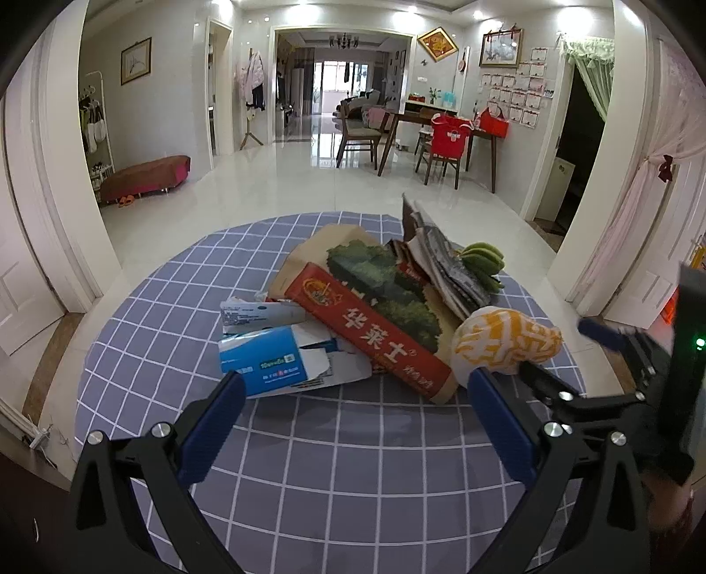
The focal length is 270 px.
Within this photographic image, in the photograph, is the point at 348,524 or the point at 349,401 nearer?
the point at 348,524

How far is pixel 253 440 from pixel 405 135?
14.210 feet

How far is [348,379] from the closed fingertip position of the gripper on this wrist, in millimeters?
76

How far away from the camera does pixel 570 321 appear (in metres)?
1.29

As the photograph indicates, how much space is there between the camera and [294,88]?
3.83 metres

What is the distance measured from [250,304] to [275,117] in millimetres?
4444

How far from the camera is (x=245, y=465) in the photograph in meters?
0.15

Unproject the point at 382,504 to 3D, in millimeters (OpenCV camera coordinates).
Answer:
(19, 140, 141)

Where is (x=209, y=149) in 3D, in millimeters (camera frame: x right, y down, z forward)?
(-1677, -1700, 2499)

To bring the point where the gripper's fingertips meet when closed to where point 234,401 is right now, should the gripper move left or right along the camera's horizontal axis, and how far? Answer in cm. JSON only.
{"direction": "left", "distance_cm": 4.6}

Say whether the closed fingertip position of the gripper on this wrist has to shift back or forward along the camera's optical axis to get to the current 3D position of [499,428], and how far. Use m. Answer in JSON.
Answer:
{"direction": "back", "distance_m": 0.054}

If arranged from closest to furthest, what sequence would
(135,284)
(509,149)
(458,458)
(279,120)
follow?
1. (458,458)
2. (135,284)
3. (509,149)
4. (279,120)

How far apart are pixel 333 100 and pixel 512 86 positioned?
3335mm

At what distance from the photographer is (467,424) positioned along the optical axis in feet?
0.61

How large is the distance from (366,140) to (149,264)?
8.404 feet

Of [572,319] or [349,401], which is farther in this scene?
[572,319]

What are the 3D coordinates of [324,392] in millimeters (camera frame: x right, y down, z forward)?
(-23, 76, 204)

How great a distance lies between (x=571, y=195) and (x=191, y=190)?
4138 millimetres

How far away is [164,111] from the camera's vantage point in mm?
1802

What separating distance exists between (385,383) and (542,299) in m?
1.68

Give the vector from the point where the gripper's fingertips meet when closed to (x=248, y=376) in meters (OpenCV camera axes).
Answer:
(-0.070, 0.020, 0.036)

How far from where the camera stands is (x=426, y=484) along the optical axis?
152 millimetres

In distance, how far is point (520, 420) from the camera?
0.07 meters

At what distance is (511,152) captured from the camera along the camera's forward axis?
7.564ft

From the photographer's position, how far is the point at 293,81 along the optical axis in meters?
3.75

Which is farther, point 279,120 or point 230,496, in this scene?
point 279,120

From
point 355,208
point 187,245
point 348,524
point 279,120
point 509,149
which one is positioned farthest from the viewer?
point 279,120
